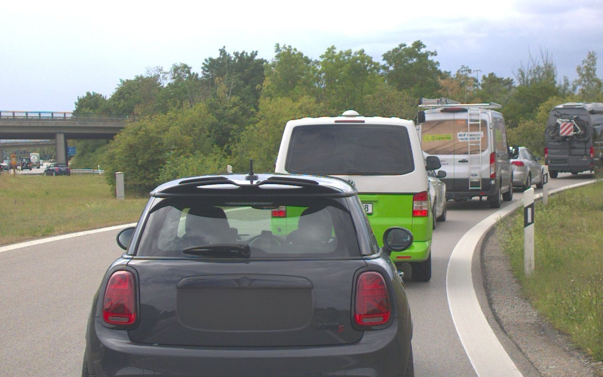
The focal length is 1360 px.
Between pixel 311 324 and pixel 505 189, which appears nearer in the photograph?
pixel 311 324

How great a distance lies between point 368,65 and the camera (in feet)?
256

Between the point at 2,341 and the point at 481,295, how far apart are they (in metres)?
5.71

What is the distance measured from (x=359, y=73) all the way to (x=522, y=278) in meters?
59.9

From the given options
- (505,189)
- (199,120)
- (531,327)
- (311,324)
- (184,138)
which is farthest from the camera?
(199,120)

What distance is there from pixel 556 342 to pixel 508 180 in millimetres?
20961

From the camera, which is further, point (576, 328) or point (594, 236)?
point (594, 236)

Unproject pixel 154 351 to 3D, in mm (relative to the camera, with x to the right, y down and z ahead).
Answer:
(-728, 800, 6746)

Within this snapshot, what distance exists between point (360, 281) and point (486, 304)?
731cm

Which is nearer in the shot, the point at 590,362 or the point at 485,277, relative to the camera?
the point at 590,362

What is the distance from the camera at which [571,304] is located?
40.2 feet

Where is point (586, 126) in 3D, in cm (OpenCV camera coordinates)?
(1073, -230, 5125)

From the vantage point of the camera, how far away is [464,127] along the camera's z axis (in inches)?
1287

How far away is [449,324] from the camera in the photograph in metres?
12.3

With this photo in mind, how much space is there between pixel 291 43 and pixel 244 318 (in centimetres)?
7165

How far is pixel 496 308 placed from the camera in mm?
13610

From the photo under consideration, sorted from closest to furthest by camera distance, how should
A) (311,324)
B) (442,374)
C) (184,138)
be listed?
(311,324) < (442,374) < (184,138)

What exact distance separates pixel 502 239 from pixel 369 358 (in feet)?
56.6

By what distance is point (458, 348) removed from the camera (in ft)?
35.5

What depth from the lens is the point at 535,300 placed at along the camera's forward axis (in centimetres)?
1454

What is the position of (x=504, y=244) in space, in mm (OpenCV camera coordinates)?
(3398, 935, 22850)

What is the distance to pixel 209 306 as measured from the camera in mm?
6717

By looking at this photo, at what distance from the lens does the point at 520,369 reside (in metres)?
9.73
